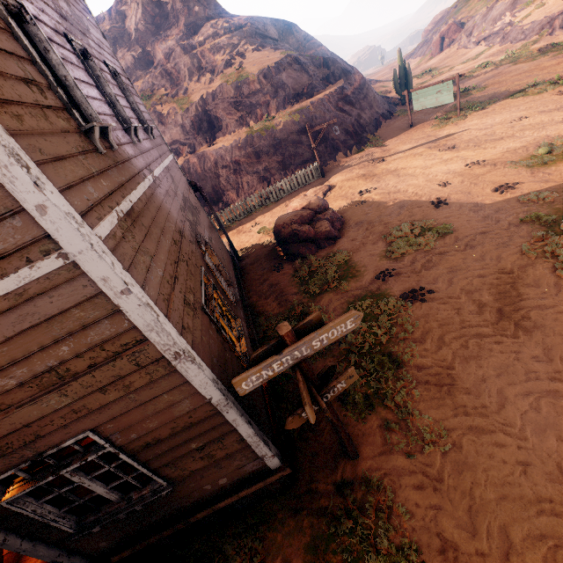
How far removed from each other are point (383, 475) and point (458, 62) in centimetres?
4330

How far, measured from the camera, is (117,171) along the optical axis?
354 centimetres

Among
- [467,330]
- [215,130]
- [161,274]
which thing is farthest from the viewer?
[215,130]

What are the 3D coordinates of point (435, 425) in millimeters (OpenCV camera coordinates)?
(2592, 2429, 4754)

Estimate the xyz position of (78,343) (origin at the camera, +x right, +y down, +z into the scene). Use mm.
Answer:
(-1828, 559, 2537)

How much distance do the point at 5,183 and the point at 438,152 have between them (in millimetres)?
16298

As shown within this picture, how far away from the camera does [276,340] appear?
10.8ft

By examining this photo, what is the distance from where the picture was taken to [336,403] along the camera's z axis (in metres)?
5.71

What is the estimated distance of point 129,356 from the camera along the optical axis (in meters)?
2.72

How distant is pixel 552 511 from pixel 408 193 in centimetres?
1061

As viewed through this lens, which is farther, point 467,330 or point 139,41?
point 139,41

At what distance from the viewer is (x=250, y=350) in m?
6.06

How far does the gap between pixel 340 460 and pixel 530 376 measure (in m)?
3.56

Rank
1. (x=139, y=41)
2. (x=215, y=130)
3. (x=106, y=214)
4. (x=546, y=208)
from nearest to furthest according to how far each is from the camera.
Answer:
(x=106, y=214) < (x=546, y=208) < (x=215, y=130) < (x=139, y=41)

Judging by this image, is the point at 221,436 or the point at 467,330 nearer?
the point at 221,436

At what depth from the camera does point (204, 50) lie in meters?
27.1

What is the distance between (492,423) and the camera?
448cm

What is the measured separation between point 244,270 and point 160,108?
20.8 meters

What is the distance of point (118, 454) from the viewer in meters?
3.26

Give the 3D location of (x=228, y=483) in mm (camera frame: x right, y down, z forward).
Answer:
(-785, 2978, 4152)

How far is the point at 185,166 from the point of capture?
64.6 ft

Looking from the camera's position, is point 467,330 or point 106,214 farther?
point 467,330

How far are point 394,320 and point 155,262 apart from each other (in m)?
5.53
